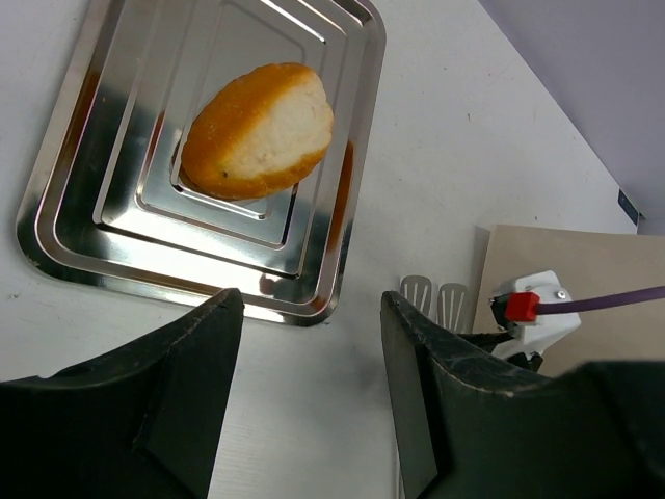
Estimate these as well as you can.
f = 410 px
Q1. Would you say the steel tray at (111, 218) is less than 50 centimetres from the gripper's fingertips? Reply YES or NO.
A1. YES.

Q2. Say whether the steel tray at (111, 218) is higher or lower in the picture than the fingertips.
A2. Higher.

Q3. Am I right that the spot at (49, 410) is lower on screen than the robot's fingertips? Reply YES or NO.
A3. YES.

